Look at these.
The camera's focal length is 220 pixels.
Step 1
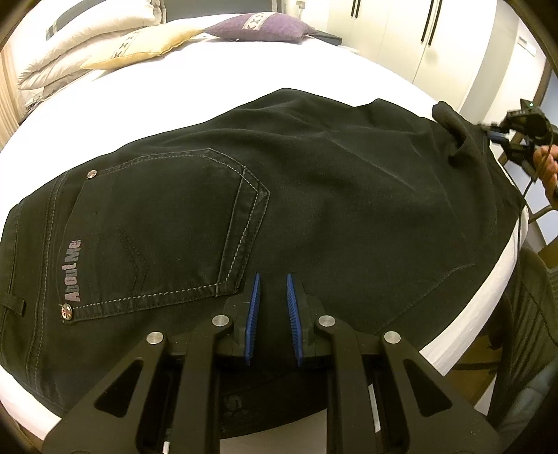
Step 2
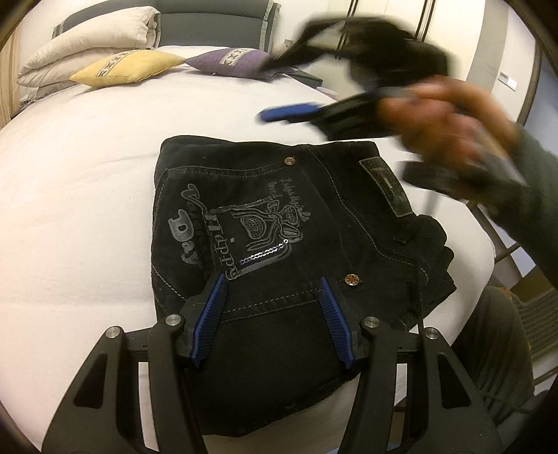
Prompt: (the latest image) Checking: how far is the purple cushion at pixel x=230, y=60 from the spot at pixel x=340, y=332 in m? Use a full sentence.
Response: The real-world distance between the purple cushion at pixel x=230, y=60 and the spot at pixel x=340, y=332 is approximately 0.959 m.

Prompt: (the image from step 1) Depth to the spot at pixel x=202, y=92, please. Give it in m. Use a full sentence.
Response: The photo places the spot at pixel x=202, y=92 at a depth of 0.331 m.

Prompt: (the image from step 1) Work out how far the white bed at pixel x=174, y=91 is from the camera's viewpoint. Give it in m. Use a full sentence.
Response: The camera depth at the white bed at pixel x=174, y=91 is 0.340 m.

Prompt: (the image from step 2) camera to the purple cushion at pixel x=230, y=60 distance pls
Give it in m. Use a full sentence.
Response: The camera sees the purple cushion at pixel x=230, y=60 at a depth of 0.674 m.

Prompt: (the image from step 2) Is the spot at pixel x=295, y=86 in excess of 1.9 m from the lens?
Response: No

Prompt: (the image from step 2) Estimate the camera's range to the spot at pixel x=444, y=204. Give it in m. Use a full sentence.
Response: The camera is separated from the spot at pixel x=444, y=204 by 0.324 m.

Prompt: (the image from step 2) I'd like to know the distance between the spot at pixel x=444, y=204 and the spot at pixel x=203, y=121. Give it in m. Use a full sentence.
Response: A straight line from the spot at pixel x=444, y=204 to the spot at pixel x=203, y=121 would be 0.461 m long.

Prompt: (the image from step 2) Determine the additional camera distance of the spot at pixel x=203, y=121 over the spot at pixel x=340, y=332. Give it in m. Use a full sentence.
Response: Seen from the camera, the spot at pixel x=203, y=121 lies further off than the spot at pixel x=340, y=332 by about 0.238 m.

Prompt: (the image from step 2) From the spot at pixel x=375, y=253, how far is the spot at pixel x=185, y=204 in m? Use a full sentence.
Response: Taking depth into account, the spot at pixel x=375, y=253 and the spot at pixel x=185, y=204 are 0.143 m apart.

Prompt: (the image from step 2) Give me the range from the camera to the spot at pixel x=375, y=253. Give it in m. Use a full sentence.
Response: From the lens, the spot at pixel x=375, y=253 is about 0.155 m away.

